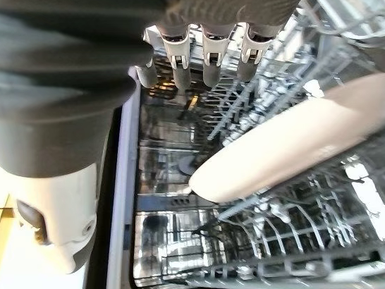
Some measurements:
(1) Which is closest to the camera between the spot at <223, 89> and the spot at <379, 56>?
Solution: spot at <379, 56>
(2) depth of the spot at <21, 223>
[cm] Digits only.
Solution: 7.4
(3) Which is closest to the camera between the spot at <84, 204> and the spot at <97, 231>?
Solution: spot at <84, 204>
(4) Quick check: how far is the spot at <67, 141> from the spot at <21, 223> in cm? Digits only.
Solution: 3.8
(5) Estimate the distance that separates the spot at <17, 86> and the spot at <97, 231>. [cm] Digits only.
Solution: 25.8
